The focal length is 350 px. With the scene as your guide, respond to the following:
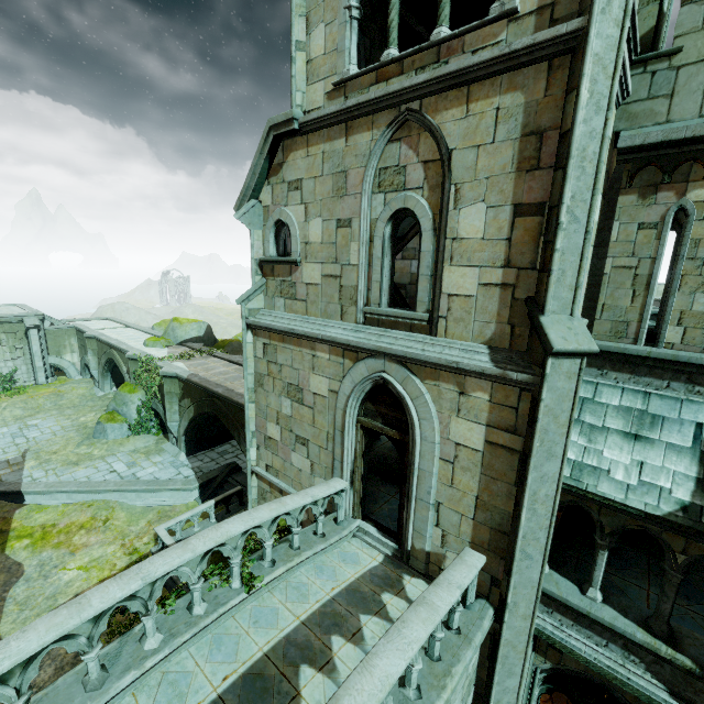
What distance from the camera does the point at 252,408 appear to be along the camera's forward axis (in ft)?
33.9

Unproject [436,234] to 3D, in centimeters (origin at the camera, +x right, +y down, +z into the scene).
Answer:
(150, -208, 626)

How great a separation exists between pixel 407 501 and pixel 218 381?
46.3 ft

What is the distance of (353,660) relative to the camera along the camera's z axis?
207 inches

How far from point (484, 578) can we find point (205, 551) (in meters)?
4.83

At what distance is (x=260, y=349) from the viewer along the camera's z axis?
9719 millimetres

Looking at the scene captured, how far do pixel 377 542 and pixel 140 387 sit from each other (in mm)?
20164

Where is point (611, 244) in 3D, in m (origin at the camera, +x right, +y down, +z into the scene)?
(4.86, -2.01, 6.61)

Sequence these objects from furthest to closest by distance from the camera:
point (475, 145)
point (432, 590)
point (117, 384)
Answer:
1. point (117, 384)
2. point (475, 145)
3. point (432, 590)

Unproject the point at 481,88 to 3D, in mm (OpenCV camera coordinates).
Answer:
(1965, -4005, 5352)

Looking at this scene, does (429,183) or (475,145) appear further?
(429,183)

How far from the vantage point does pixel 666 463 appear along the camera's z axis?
19.0 ft

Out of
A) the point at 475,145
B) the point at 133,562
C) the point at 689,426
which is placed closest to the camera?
the point at 475,145

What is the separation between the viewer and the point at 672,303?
615 centimetres

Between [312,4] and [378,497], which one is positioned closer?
[312,4]

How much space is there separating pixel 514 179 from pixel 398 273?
8251mm

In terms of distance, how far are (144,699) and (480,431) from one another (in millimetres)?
5985

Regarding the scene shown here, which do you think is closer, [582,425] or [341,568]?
[582,425]

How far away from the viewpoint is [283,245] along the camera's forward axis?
368 inches

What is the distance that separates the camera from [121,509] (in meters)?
16.9

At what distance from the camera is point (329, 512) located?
29.0 feet

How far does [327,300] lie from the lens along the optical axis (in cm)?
810

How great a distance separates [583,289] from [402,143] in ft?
14.6
